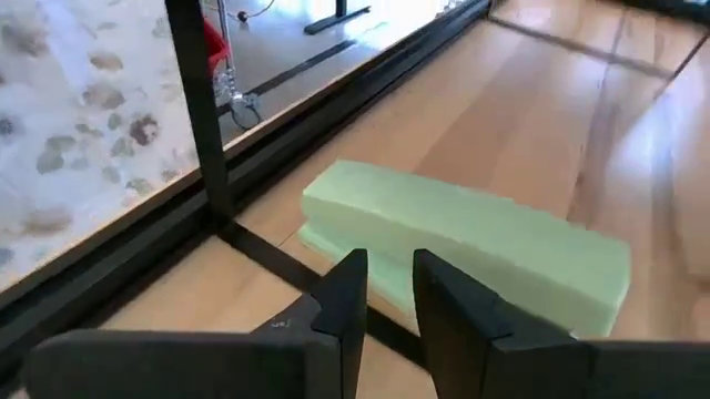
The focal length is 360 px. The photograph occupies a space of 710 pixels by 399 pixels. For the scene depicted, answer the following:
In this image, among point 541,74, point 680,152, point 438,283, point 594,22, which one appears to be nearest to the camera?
point 438,283

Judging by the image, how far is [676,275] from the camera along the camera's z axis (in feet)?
0.599

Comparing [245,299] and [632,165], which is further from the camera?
[632,165]

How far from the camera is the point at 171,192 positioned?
15.8 centimetres

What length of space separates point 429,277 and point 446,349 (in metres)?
0.016

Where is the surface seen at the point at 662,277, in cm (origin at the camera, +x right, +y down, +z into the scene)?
(15.5, 3.8, 18.0)

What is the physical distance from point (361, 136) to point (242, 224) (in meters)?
0.102

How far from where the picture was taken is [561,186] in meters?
0.223

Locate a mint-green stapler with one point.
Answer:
[466,249]

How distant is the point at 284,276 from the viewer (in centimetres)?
15.7

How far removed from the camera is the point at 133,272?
144 mm

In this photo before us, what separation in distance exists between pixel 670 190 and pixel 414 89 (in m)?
0.189

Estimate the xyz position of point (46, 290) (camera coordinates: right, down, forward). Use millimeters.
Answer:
(-110, 31, 126)

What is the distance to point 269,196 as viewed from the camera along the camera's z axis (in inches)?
7.47

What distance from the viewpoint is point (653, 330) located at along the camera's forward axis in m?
0.159

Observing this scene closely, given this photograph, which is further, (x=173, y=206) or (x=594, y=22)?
(x=594, y=22)

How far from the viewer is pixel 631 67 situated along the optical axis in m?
0.376

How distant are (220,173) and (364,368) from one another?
0.100m
